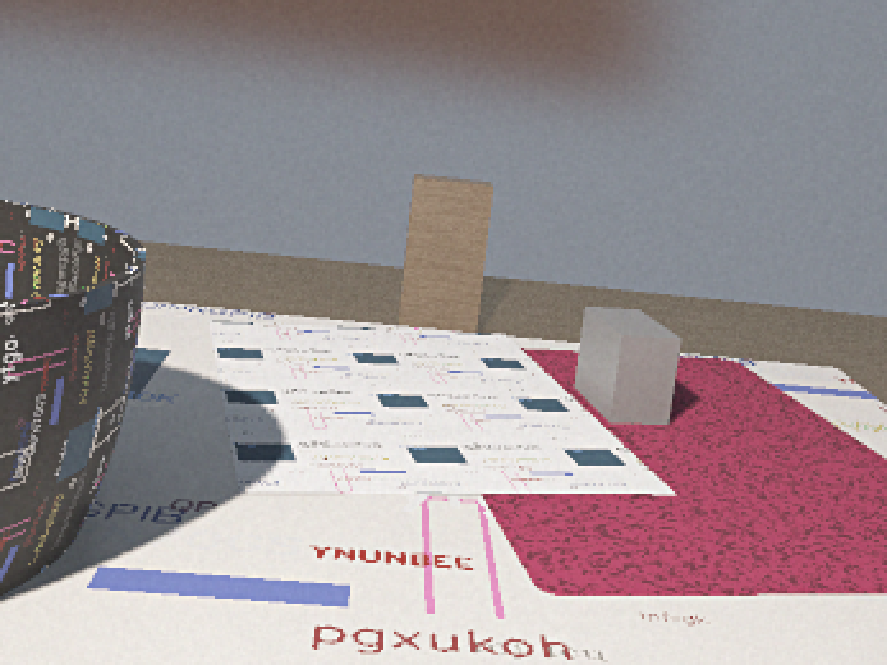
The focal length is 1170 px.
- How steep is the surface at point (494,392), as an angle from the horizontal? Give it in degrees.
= 0
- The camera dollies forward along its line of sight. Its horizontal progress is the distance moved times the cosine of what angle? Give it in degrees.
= 14
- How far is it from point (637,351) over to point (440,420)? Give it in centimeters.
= 12.0
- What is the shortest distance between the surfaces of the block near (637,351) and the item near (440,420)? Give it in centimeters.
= 0.7
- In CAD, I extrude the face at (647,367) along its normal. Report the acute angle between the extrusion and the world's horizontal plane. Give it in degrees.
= 0
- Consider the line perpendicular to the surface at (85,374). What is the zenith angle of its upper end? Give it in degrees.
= 86
